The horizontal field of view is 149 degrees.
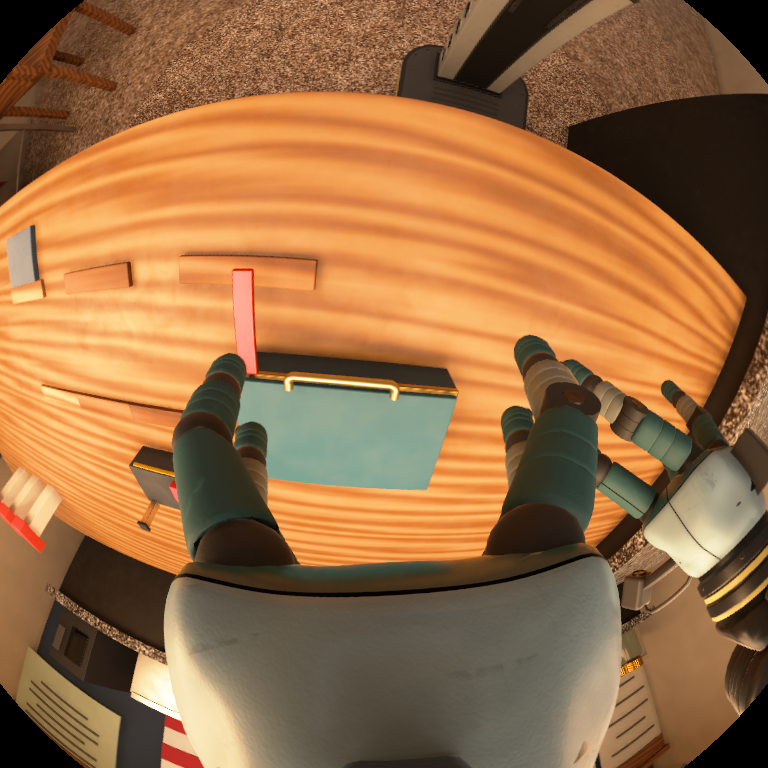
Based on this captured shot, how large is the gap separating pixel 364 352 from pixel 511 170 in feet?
0.79

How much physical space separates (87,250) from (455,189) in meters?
0.44

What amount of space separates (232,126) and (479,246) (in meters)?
0.27

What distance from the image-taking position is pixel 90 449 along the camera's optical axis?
0.37 metres

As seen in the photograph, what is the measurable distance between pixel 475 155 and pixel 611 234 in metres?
0.18

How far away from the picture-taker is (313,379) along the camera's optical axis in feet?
0.76

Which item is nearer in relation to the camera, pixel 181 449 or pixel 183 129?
pixel 181 449

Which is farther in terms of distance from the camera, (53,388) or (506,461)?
(53,388)

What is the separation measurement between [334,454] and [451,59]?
991 millimetres

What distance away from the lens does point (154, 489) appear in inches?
13.68

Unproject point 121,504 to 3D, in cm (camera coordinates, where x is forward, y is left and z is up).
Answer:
(46.6, 63.7, -29.2)

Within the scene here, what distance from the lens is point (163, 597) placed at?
76.8cm

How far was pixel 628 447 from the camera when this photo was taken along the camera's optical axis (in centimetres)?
42.0

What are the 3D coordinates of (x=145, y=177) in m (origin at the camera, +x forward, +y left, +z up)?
(0.181, 0.253, 0.219)

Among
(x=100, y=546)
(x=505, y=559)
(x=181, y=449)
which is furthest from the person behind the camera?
(x=100, y=546)

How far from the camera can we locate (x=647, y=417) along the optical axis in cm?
10.4

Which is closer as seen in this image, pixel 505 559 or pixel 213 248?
pixel 505 559

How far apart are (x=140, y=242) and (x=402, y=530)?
580 mm

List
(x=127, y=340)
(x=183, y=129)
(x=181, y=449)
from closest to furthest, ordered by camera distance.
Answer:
(x=181, y=449) → (x=183, y=129) → (x=127, y=340)

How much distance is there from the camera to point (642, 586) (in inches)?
4.09

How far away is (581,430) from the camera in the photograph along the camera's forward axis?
0.06 metres

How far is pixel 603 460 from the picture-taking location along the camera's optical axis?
12.9cm

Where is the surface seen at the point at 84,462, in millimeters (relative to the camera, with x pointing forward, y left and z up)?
(395, 674, -177)
